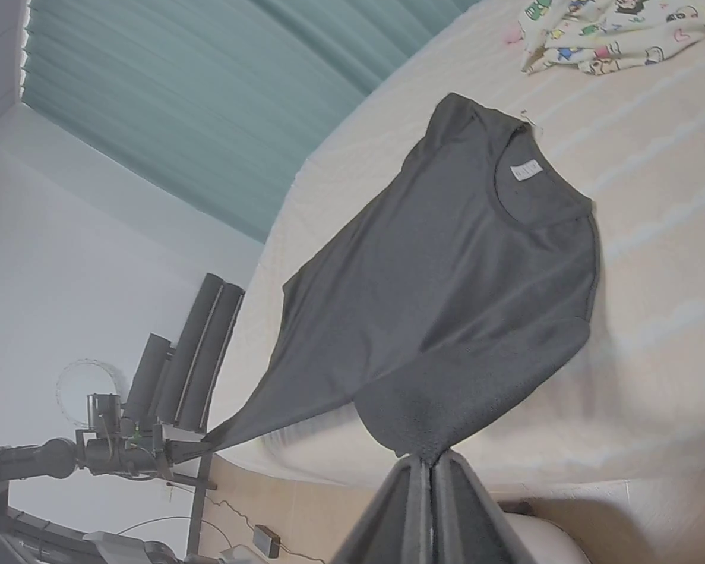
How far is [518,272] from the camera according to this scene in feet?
0.82

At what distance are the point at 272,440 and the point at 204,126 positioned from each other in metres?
2.13

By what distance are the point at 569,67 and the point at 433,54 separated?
0.73 metres

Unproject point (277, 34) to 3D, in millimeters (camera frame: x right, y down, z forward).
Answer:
(-467, -1317, 1427)

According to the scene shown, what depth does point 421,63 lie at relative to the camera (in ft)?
3.06

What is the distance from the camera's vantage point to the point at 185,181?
2347 mm

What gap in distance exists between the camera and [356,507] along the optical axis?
2.764 ft

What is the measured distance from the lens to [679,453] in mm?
111

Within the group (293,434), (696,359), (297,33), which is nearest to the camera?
(696,359)

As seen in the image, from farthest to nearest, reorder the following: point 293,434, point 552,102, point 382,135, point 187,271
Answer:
point 187,271, point 382,135, point 293,434, point 552,102

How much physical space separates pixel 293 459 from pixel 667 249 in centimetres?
54.5

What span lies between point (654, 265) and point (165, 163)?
9.215 ft

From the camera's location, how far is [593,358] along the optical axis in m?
0.17

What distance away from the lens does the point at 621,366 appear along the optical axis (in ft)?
0.50

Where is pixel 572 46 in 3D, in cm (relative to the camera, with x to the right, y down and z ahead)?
(27.4, -32.7, 28.4)

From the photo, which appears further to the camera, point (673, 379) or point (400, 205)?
point (400, 205)

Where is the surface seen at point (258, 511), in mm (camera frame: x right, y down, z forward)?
(-523, 1118, 1314)

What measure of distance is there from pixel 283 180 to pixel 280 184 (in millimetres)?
46

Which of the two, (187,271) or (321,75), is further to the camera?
(187,271)

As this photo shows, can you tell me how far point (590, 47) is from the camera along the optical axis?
258mm

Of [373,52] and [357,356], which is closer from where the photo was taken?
[357,356]

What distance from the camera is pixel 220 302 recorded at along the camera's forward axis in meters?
2.48

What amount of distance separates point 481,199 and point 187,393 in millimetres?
2379
